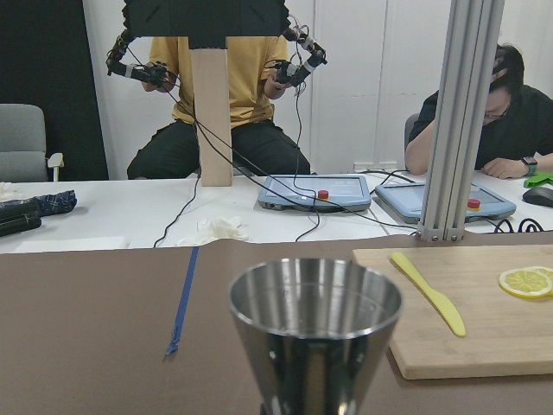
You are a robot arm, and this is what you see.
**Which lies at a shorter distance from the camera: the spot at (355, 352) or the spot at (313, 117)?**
the spot at (355, 352)

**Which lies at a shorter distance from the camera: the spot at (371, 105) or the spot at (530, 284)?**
the spot at (530, 284)

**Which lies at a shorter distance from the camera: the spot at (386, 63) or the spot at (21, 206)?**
the spot at (21, 206)

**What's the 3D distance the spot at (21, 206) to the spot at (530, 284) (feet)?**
3.3 feet

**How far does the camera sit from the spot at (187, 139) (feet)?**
4.9 feet

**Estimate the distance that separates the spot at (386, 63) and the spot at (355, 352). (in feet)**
8.4 feet

